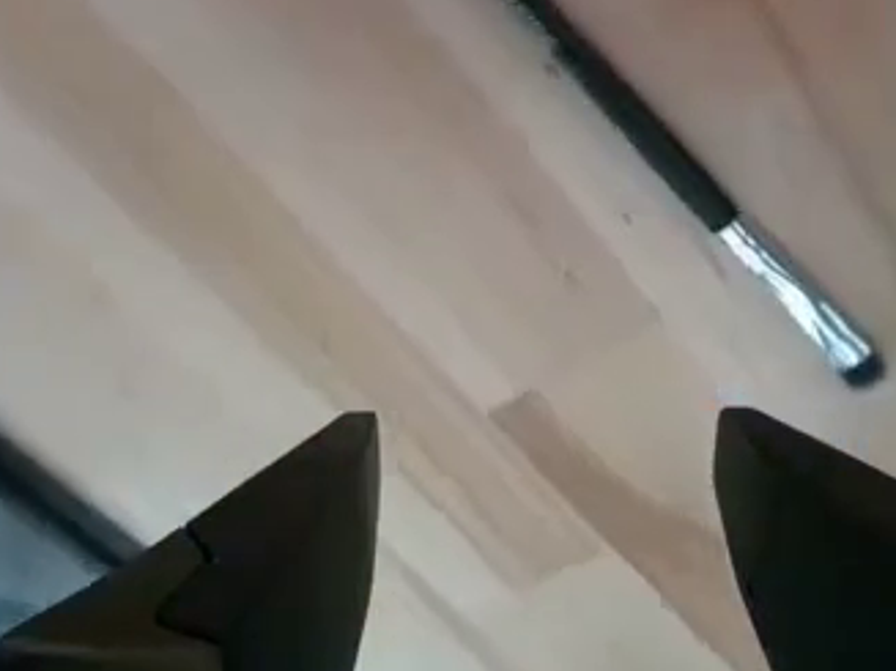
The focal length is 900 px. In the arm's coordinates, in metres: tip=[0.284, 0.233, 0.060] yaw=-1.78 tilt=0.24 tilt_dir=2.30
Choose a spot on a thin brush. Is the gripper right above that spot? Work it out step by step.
Thin brush: at (628, 108)
Spot straight below the gripper: (591, 225)
Offset right in the image ~ 0.005 m
Offset up in the image ~ 0.023 m
Image right, in the arm's axes = (cos(yaw), sin(yaw)) = (cos(-1.78), sin(-1.78)) = (-0.208, -0.978)
Image up, in the arm's axes = (-sin(yaw), cos(yaw)) = (0.978, -0.208)
Move = offset right * image right + offset up * image up = 0.005 * (-0.208, -0.978) + 0.023 * (0.978, -0.208) = (0.021, -0.010) m
Goal = tip + move = (0.284, 0.233) + (0.021, -0.010) = (0.305, 0.223) m
Length of the move = sqrt(0.021**2 + (-0.010)**2) = 0.023 m
Lined up (within 0.02 m)? 0.023 >= 0.02, so no
